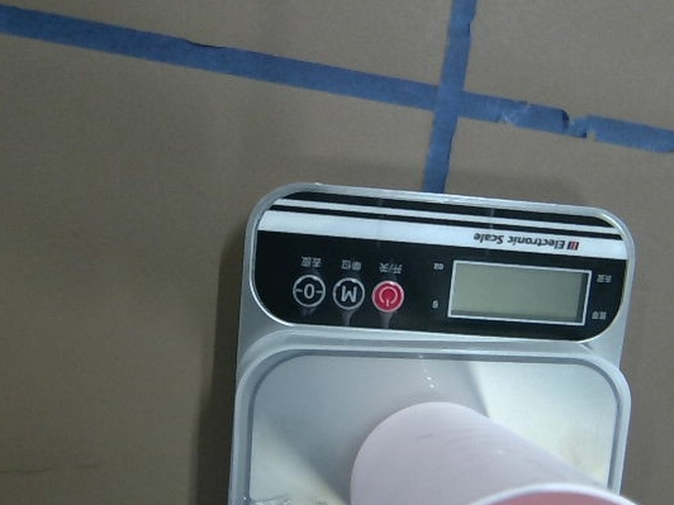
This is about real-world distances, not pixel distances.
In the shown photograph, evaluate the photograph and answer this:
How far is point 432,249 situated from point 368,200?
0.03 meters

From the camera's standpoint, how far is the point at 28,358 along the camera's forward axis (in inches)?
8.74

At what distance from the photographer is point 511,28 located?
232 mm

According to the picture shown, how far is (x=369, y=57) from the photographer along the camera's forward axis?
226 millimetres

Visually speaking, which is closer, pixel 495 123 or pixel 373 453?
pixel 373 453

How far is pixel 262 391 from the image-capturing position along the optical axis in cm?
20.3

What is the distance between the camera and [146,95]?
21.7 centimetres

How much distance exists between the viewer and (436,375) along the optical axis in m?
0.21

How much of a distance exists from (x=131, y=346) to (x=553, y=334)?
0.16 m

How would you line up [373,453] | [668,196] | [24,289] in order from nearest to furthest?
[373,453], [24,289], [668,196]

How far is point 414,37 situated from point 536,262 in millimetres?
97

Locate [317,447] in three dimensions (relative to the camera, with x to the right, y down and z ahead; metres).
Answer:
(-0.007, 0.070, 0.208)

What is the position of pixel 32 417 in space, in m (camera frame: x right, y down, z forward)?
(-0.118, 0.064, 0.224)

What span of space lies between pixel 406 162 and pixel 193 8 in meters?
0.10

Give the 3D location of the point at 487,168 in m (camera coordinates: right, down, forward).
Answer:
(0.060, -0.033, 0.237)

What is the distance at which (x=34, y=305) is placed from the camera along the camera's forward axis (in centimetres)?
22.0

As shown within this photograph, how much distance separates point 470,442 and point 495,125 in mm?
125

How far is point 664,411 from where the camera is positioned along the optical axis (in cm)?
25.8

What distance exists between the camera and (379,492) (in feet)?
0.57

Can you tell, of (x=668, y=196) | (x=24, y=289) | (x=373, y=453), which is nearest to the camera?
(x=373, y=453)

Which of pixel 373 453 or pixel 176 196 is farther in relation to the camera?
pixel 176 196

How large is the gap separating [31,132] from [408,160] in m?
0.14
